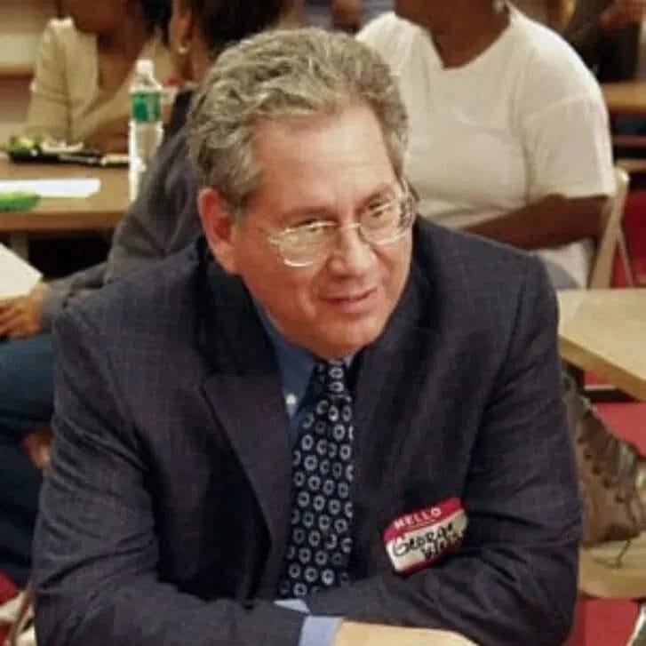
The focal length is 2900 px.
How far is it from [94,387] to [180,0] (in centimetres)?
211

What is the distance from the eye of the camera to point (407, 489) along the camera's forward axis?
3199 millimetres

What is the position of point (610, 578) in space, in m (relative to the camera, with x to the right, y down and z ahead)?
(0.42, 0.38, 4.26)

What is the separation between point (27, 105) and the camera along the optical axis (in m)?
13.3

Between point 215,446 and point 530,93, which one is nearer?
point 215,446

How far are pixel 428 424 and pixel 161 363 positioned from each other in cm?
30

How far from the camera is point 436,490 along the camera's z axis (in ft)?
10.6

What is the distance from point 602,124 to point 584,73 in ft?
0.36

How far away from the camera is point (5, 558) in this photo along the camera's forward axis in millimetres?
6359

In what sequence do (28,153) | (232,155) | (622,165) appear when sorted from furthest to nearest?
1. (622,165)
2. (28,153)
3. (232,155)

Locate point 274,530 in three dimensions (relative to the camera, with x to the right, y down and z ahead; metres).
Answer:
(-0.05, 0.22, 3.12)

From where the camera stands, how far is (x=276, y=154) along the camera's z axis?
2.78 meters

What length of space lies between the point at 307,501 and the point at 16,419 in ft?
9.43

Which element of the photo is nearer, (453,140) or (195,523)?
(195,523)

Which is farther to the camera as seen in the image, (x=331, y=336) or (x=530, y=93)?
(x=530, y=93)

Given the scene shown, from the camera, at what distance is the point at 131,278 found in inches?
127

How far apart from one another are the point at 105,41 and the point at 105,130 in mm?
331

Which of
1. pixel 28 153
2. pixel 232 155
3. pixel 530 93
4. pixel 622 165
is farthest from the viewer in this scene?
pixel 622 165

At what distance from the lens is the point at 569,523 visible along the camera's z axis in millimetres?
3229

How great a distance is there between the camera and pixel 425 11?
6.01 metres

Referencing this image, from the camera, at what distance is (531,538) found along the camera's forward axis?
318cm

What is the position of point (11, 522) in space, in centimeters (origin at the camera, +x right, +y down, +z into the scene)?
(-68, 44, 632)

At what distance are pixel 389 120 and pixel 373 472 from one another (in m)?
0.47
